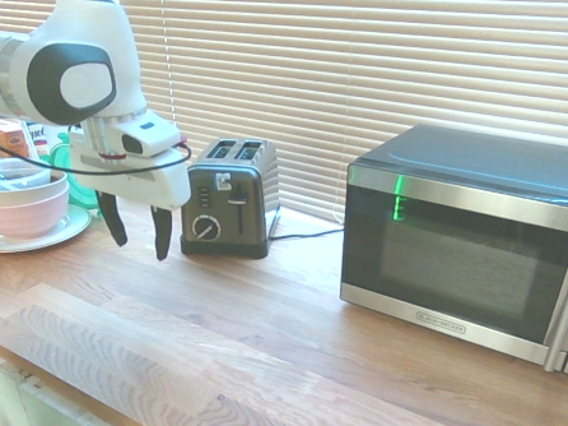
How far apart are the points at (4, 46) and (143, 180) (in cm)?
21.4
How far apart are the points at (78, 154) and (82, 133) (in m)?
0.031
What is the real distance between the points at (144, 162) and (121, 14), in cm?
17.4
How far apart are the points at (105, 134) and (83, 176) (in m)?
0.128
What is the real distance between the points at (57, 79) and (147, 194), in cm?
19.7
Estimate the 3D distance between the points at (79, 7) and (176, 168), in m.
0.207
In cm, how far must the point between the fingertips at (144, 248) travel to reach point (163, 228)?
7.6
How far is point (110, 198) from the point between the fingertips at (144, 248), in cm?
9.0
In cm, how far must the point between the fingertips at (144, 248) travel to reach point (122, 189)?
10.8
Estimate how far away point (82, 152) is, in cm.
72.8
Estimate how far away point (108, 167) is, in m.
0.712
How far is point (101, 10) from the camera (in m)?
0.577
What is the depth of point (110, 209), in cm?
77.0
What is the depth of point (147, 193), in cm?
69.9
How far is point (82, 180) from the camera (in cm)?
75.6
